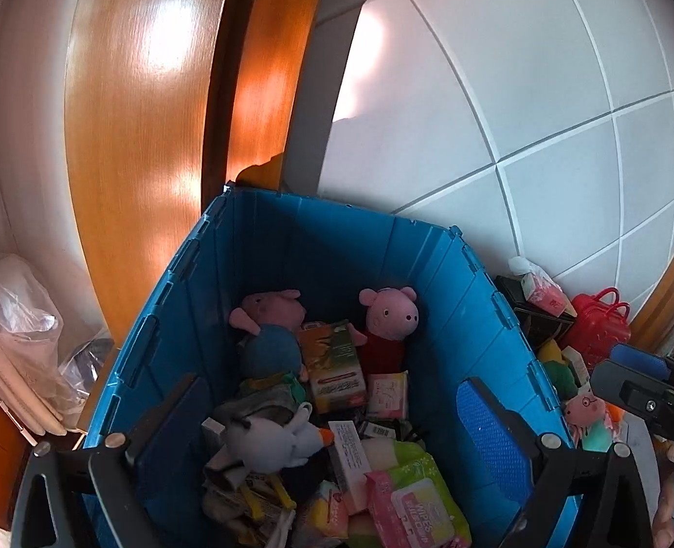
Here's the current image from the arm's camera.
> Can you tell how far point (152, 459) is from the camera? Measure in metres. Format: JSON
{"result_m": 0.060}
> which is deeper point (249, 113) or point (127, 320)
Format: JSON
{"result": "point (127, 320)"}
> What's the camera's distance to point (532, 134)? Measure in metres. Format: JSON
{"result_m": 0.503}
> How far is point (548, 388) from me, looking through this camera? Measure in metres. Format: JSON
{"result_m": 0.240}
